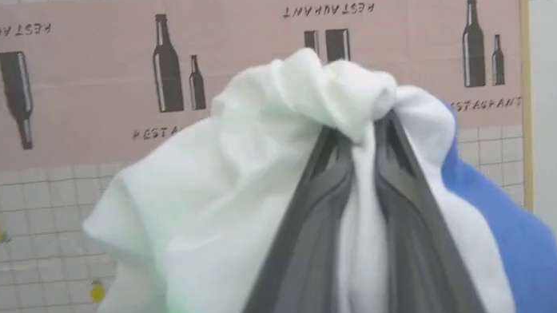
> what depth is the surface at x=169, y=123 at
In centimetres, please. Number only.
80.6
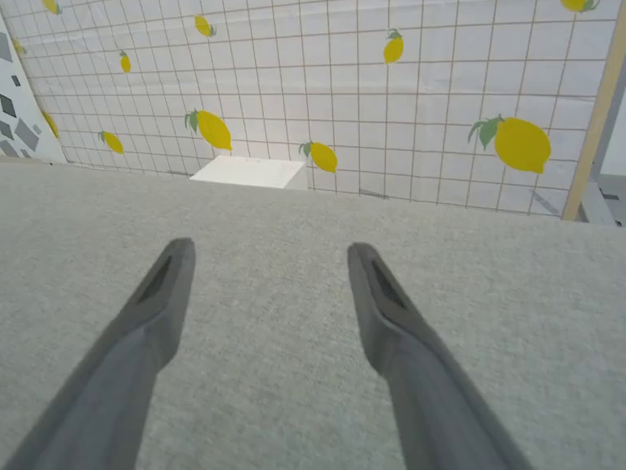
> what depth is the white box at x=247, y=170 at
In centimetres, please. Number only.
82.6
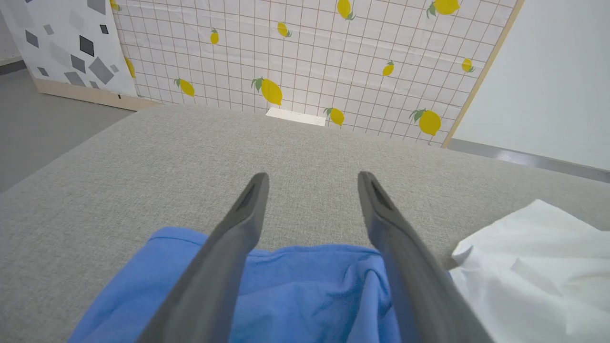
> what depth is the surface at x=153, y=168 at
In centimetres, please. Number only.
25.6
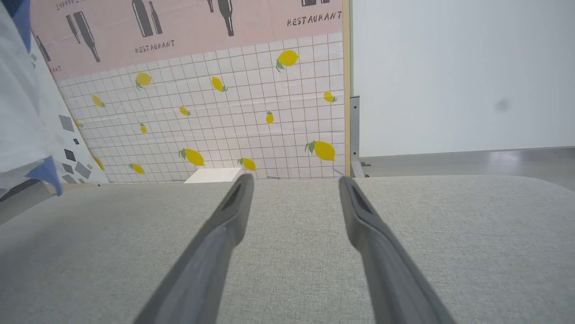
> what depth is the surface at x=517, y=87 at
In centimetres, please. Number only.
83.7
